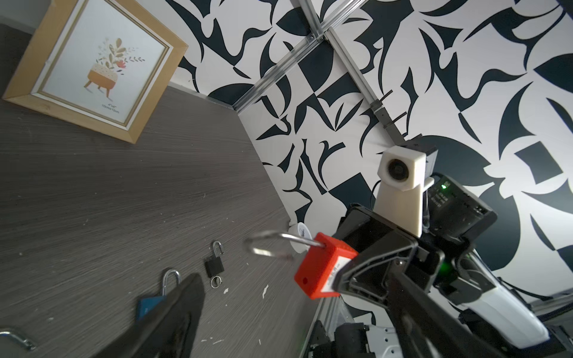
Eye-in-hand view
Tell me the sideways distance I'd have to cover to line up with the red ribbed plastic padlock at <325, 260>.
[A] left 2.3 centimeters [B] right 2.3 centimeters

[B] right 2.3 centimeters

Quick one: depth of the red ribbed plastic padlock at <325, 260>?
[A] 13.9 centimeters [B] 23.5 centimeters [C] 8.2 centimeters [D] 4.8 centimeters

[A] 13.9 centimeters

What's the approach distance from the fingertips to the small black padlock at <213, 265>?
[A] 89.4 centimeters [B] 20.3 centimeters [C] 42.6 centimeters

[B] 20.3 centimeters

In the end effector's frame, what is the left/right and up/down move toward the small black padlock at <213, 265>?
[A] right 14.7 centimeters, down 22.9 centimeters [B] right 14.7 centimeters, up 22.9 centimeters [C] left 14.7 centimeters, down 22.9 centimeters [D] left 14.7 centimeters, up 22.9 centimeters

[C] left 14.7 centimeters, down 22.9 centimeters

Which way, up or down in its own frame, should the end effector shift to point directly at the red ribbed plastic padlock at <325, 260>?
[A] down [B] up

[A] down

